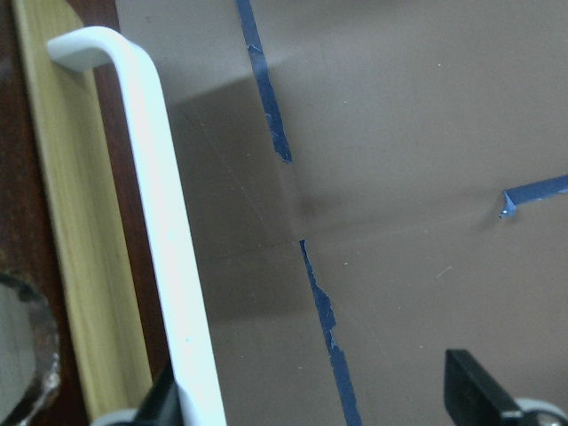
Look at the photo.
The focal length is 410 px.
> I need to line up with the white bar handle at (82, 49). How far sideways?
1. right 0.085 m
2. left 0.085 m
2.
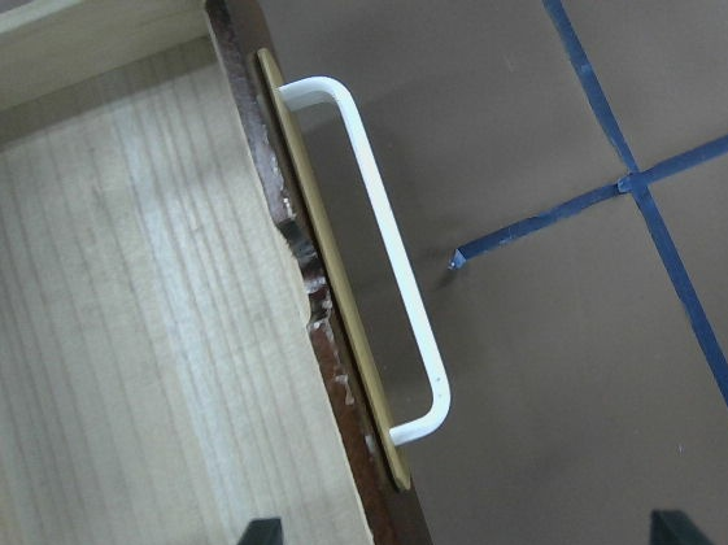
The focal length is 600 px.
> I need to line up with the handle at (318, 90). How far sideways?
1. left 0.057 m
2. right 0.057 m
1.
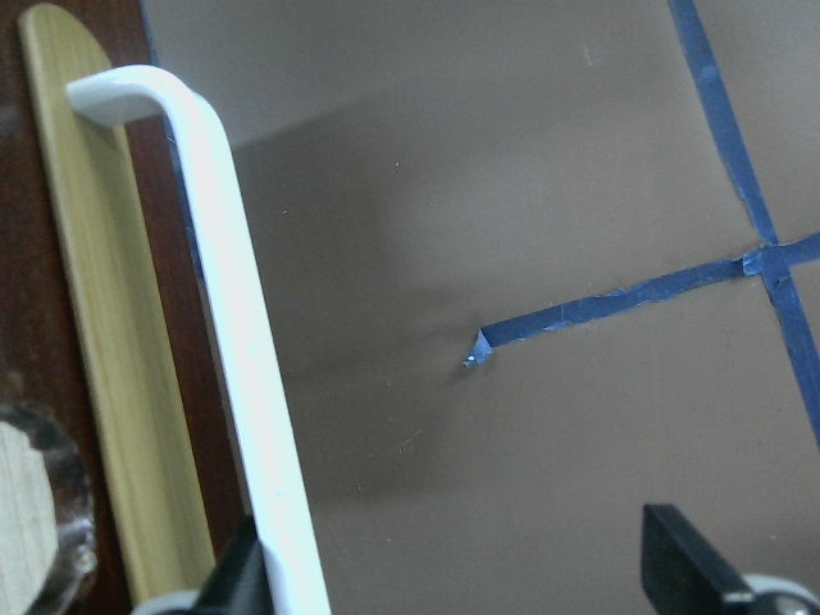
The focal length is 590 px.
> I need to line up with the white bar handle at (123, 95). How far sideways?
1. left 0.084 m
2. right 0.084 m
1.
